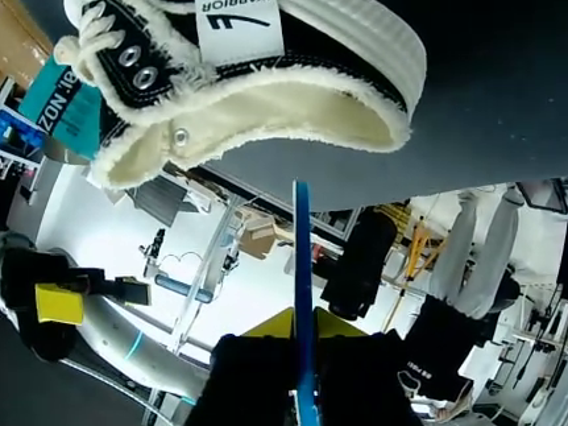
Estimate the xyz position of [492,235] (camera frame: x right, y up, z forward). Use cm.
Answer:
(123.5, -14.9, 131.0)

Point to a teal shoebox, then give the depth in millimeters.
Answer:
(73, 103), 337 millimeters

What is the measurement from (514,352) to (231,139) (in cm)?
582.8

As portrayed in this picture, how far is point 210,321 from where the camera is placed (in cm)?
329.7

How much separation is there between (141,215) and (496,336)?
543.0cm

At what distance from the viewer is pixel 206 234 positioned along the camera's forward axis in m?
3.100

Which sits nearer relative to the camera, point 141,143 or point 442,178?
point 141,143

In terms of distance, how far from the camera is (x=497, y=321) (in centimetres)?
297.4

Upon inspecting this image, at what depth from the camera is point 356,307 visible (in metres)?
2.034

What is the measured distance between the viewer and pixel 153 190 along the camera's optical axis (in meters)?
2.748

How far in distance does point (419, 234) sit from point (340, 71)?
333.1 centimetres

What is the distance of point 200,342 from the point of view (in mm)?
3231

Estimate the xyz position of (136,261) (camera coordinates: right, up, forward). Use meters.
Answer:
(-1.859, -0.624, 3.102)

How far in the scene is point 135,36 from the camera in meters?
0.095

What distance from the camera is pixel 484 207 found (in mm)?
1682

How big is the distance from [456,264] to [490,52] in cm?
171.4

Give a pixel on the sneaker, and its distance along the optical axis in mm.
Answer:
(244,50), 97 mm

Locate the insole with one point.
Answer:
[302, 248]

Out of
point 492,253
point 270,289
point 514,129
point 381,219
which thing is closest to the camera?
point 514,129

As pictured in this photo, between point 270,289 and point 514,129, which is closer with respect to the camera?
point 514,129
